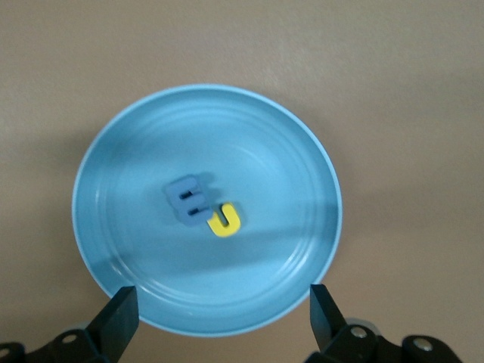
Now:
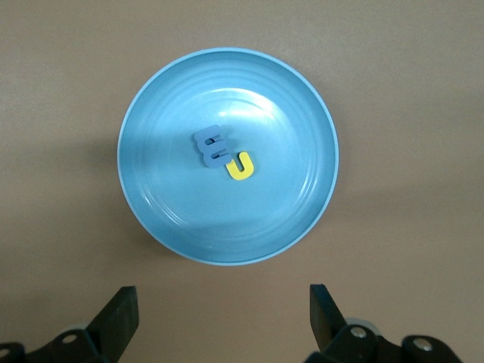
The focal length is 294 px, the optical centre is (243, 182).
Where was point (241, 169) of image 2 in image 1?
[225, 224]
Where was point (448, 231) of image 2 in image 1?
[470, 278]
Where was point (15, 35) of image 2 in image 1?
out of view
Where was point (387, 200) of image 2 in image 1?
[399, 247]
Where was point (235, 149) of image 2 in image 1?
[217, 200]
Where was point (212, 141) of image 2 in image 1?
[189, 194]
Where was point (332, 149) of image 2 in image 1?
[333, 197]
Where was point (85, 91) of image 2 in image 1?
[32, 139]
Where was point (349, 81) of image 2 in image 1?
[351, 114]
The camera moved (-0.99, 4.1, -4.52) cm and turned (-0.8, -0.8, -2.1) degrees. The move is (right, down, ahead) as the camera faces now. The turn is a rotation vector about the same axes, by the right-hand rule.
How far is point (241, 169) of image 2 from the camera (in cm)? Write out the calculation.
Match in image 1: (225, 224)
Lens distortion: small
Without the rotation = (225, 224) rotated by (0.8, 0.8, 2.1) degrees = (228, 219)
Disparity in y = 219 - 169 = 50 px
Pixels from centre = 219 - 182 = 37 px
Depth = (focal length * move down - pixels from centre * move ahead) / disparity = (294 * 4.1 - 37 * (-4.52)) / 50 = (1205.4 - (-167.24)) / 50 = 1372.64 / 50 = 27.5 cm
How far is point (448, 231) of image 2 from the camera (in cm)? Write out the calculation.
Match in image 1: (470, 278)
Lens distortion: small
Without the rotation = (470, 278) rotated by (0.8, 0.8, 2.1) degrees = (472, 283)
Disparity in y = 283 - 231 = 52 px
Pixels from centre = 283 - 182 = 101 px
Depth = (focal length * move down - pixels from centre * move ahead) / disparity = (294 * 4.1 - 101 * (-4.52)) / 52 = (1205.4 - (-456.52)) / 52 = 1661.92 / 52 = 32.0 cm
